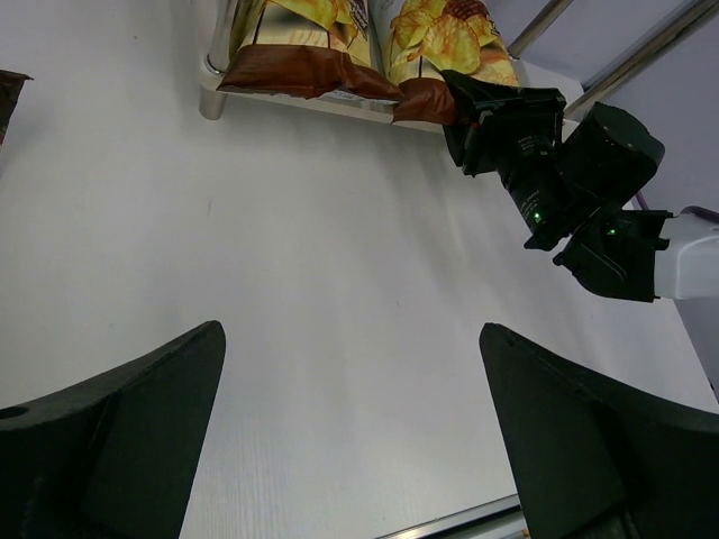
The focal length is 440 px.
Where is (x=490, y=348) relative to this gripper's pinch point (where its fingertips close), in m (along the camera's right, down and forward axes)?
(0.043, 0.005, -0.009)

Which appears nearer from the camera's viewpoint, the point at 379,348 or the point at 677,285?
the point at 677,285

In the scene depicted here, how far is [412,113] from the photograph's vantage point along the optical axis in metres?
0.452

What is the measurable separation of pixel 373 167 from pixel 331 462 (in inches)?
13.44

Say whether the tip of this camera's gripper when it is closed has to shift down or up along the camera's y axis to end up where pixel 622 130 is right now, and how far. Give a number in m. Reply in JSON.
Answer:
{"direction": "up", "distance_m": 0.133}

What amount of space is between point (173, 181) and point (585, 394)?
418mm

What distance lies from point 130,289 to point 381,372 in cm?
24.2

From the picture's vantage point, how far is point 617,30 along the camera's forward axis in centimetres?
83.7

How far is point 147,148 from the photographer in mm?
419

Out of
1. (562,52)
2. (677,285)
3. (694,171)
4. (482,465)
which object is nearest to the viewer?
(677,285)

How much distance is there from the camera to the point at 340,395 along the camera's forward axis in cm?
41.2

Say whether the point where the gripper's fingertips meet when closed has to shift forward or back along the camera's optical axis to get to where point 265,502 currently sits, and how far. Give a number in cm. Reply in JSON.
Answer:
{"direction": "forward", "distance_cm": 20.0}

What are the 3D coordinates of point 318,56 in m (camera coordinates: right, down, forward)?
(-0.037, -0.188, 0.376)

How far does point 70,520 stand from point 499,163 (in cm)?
44.1

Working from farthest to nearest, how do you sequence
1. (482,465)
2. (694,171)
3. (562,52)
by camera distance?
(562,52) → (694,171) → (482,465)

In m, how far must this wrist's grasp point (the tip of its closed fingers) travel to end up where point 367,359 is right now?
0.298

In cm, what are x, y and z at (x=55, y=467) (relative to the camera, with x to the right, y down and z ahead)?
(-4.5, 2.9, 6.4)

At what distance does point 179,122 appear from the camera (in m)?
0.446

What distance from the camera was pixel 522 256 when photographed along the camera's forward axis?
24.10 inches

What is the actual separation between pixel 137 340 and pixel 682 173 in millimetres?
945

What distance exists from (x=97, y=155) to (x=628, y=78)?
975 mm

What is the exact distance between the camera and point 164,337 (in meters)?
0.362

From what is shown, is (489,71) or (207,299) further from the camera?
(489,71)

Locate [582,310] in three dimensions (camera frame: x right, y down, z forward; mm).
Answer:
(318, 53, 626)

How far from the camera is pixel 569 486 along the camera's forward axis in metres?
0.089

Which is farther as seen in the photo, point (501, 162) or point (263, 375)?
point (501, 162)

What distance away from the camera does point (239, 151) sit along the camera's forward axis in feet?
1.528
